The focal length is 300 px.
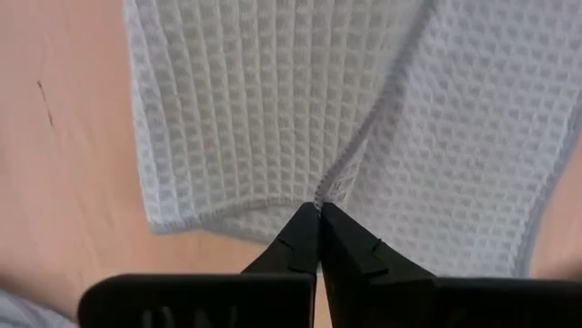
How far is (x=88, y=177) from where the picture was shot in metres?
0.155

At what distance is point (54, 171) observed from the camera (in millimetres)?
154

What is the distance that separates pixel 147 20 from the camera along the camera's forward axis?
0.391ft

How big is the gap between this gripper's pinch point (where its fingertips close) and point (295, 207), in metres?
0.044

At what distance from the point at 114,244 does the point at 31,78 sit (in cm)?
9.4

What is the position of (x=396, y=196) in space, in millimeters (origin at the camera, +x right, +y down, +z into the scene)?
(53, 15, 152)

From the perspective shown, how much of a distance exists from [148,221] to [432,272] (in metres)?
0.155

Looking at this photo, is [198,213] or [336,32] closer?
[336,32]

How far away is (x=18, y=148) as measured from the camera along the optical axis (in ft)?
0.496

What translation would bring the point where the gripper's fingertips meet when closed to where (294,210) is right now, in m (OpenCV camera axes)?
(-0.010, 0.003, 0.044)

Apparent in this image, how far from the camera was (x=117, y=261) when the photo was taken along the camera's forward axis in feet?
0.551

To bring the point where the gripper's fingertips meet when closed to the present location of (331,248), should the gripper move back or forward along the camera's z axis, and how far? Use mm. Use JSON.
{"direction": "back", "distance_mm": 24}

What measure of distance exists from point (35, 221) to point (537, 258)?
281mm

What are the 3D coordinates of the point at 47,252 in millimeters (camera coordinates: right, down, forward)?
(-141, 49, 167)

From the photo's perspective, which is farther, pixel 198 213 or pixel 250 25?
pixel 198 213

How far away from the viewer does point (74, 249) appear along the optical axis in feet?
0.546

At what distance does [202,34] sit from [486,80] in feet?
0.425

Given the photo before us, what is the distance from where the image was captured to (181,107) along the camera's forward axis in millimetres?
133

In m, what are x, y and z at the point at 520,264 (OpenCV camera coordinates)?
(0.126, 0.054, 0.162)

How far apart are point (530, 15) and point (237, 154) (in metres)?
0.146

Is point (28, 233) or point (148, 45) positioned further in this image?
point (28, 233)

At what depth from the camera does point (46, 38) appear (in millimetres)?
137

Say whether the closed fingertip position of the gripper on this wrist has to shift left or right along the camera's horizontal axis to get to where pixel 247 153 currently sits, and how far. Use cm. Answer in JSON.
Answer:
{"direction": "left", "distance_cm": 3.3}

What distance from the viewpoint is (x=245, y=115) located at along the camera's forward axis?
138 millimetres

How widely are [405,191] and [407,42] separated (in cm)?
7.1
